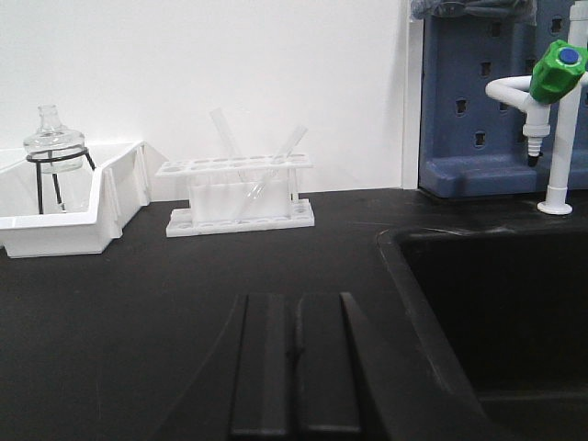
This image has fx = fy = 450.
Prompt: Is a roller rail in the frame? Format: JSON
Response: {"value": false}

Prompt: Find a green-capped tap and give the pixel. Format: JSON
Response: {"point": [556, 73]}

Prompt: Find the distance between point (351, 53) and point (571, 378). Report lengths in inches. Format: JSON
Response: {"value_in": 24.1}

